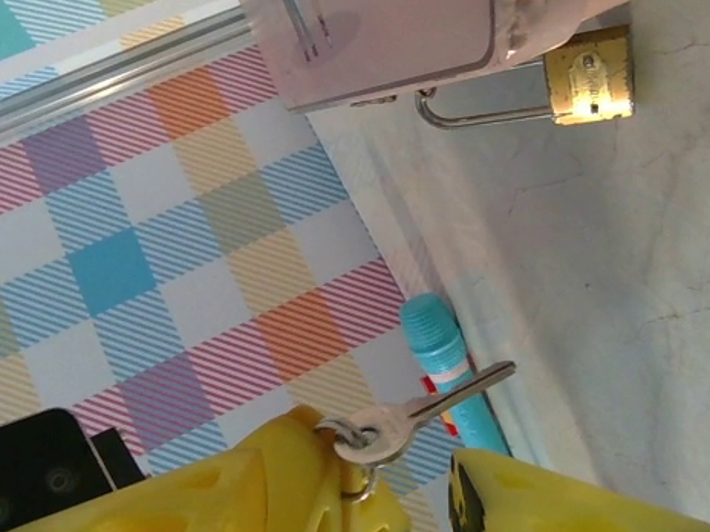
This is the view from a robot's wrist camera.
Comparing the spot at (89, 334) with the small brass padlock at (589, 77), the object at greater depth is the spot at (89, 334).
Comparing the spot at (380, 500) with the spot at (25, 269), the object at greater depth is the spot at (25, 269).
Comparing the spot at (415, 14) with the spot at (48, 376), the object at greater depth is the spot at (48, 376).
Comparing the spot at (42, 355) with the spot at (635, 286), the object at greater depth is the spot at (42, 355).
Going straight from the spot at (380, 500) to the spot at (25, 269) covers 741 millimetres.
